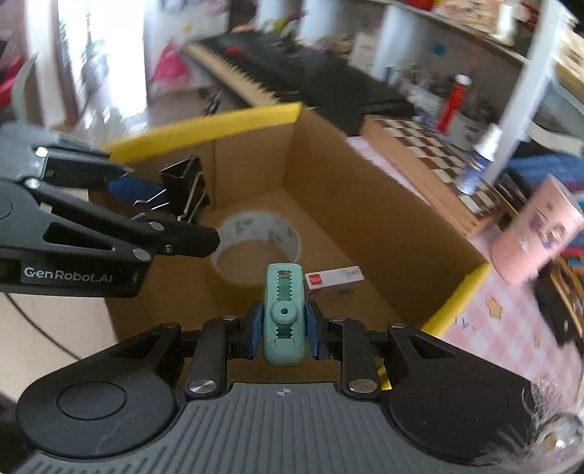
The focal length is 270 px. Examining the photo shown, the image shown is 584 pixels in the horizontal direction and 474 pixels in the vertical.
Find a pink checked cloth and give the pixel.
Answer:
[511, 321]

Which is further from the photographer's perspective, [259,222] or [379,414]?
[259,222]

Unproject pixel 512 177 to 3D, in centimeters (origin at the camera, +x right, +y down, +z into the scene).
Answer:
(42.7, -12.0, 36.1)

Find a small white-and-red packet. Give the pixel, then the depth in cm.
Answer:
(334, 279), 22.4 cm

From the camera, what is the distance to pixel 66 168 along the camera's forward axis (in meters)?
0.11

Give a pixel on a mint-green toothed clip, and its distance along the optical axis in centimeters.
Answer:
(284, 314), 12.8 centimeters

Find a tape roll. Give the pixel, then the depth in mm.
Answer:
(256, 252), 266 mm

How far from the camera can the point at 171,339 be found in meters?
0.08

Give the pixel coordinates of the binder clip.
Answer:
(186, 193)

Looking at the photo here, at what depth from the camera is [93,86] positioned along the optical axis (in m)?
2.05

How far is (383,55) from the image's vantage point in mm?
555

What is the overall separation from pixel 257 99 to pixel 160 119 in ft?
5.71

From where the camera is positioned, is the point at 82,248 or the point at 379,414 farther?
the point at 82,248

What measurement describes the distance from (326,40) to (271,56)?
280mm

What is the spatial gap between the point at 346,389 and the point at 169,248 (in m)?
0.10

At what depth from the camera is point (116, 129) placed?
1.71 m

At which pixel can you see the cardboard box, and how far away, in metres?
(365, 204), 0.227 metres

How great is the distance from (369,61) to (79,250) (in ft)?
2.62

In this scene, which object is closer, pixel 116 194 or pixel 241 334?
pixel 241 334

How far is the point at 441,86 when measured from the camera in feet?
1.72

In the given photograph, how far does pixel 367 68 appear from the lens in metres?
0.62

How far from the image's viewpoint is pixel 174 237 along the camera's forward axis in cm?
12.4

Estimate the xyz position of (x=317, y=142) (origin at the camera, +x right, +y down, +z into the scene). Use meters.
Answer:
(0.034, -0.097, 0.250)
